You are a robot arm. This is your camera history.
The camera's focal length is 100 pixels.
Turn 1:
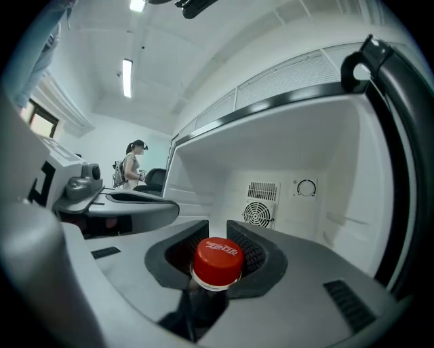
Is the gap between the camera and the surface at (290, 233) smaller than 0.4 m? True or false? true
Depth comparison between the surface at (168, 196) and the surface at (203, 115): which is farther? the surface at (203, 115)
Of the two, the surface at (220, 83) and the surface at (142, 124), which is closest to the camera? the surface at (220, 83)
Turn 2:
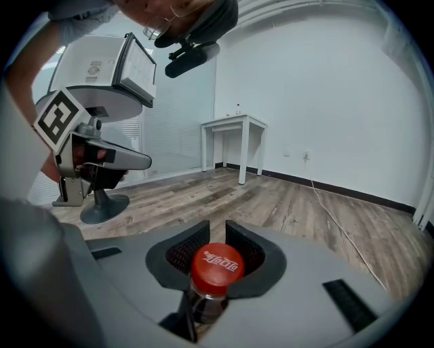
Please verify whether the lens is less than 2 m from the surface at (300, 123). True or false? true
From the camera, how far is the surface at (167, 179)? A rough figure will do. approximately 1.3 m
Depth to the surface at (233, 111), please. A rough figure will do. approximately 1.6 m
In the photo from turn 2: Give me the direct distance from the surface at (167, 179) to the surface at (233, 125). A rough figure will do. approximately 1.1 m
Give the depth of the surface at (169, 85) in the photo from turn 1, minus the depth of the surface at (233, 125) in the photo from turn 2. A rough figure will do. 1.0 m
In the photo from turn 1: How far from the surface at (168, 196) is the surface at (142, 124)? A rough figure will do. approximately 3.9 m
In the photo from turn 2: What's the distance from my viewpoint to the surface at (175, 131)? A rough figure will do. approximately 1.3 m
